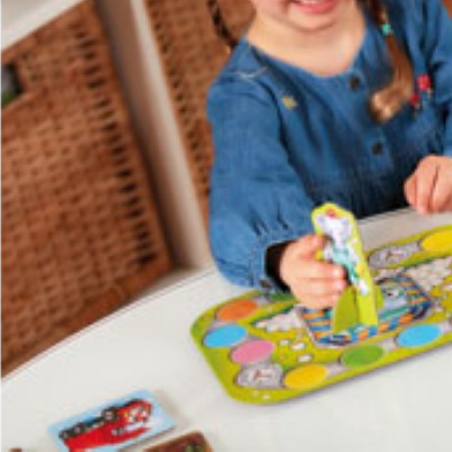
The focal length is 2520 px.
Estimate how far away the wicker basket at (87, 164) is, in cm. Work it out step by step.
Opposite edges: (87, 0), (85, 325)
Real span ≈ 33.8 cm
Span in pixels = √((87 - 85)² + (325 - 0)²) = 325 px
Depth = focal length × real span / span in pixels = 2520 × 33.8 / 325 = 262.1 cm
